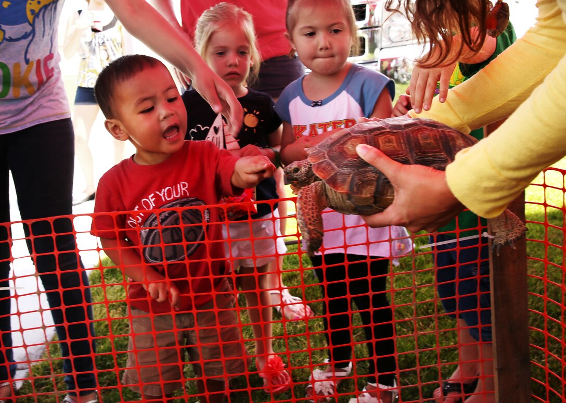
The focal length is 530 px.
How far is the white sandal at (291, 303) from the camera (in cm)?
372.5
